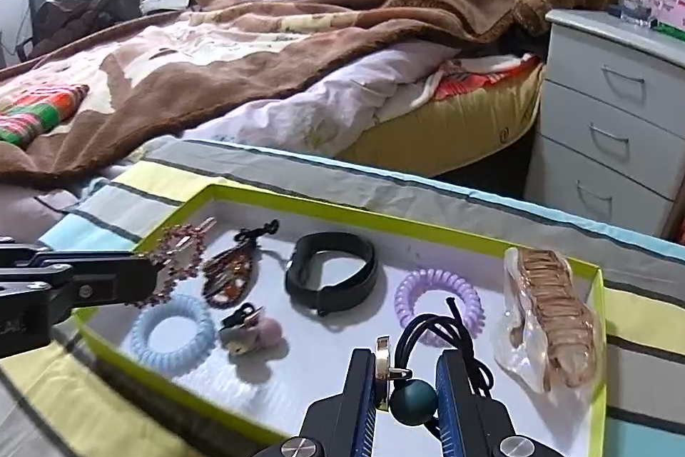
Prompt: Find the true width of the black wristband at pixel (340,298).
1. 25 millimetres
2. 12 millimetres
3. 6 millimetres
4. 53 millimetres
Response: 4

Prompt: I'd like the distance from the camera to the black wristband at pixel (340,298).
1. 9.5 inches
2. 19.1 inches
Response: 1

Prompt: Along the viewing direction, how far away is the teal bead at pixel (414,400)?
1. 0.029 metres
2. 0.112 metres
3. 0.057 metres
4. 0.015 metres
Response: 2

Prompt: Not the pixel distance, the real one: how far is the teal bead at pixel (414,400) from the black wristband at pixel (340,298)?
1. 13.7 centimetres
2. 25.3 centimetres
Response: 1

